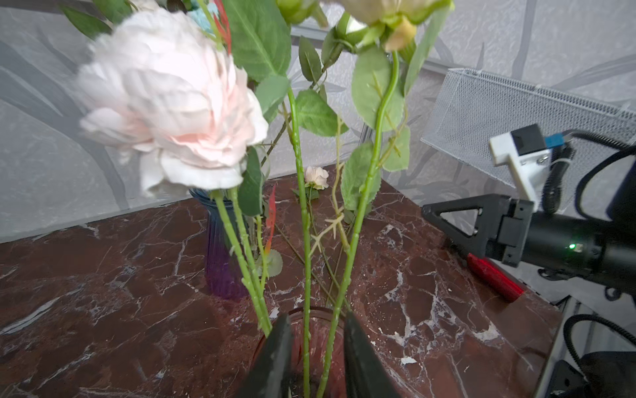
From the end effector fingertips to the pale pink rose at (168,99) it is 10 centimetres.
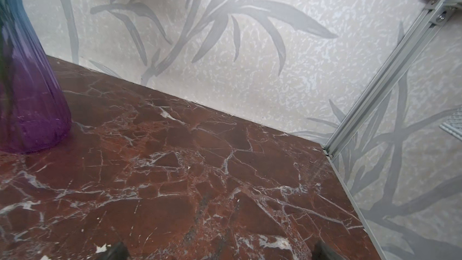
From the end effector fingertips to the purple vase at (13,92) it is 31 centimetres.
